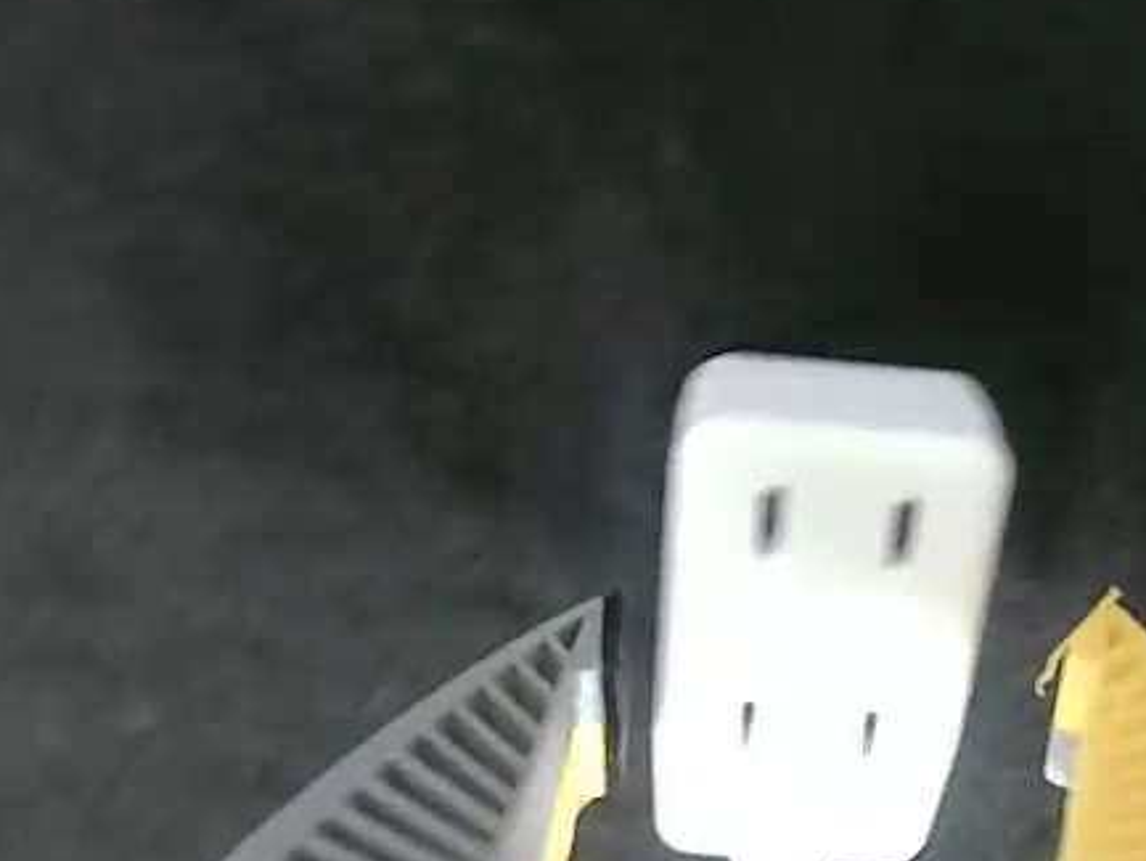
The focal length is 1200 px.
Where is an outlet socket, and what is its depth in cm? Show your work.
Position in the image: (837, 499)
Opposite edges: (661, 608), (979, 642)
Apparent span = sqrt((979 - 661)**2 + (642 - 608)**2) = 320 px
Physical span ~ 3.1 cm
Depth = focal length * physical span / apparent span = 1200 * 3.1 / 320 = 11.6 cm
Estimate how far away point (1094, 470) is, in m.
0.126
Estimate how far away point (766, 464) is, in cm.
10.9
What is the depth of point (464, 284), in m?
0.126
